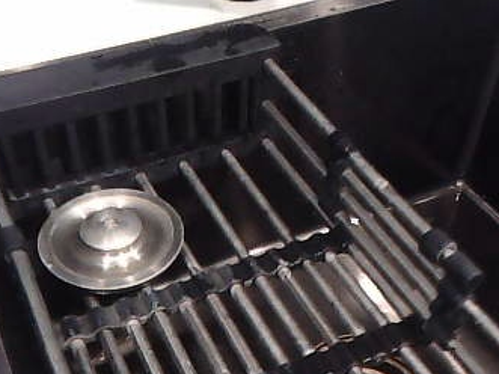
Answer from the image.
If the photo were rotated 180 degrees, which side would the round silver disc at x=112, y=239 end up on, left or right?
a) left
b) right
b)
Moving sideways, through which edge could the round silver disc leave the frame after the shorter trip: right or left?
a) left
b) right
a)
